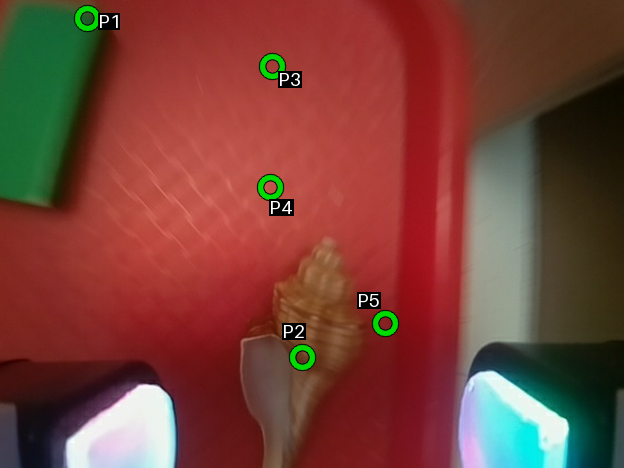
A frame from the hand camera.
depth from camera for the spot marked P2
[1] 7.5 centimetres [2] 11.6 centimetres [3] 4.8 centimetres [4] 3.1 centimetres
2
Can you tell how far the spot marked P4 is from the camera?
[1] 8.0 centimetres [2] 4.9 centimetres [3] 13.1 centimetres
3
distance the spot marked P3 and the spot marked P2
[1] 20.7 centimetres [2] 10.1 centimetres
2
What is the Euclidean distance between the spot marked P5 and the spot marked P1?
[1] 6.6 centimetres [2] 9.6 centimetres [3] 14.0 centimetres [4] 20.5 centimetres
3
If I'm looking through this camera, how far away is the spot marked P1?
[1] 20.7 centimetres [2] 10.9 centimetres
2
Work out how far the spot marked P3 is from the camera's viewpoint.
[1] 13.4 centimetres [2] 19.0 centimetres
1
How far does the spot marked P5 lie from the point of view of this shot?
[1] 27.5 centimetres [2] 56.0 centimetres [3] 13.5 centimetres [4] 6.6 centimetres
3
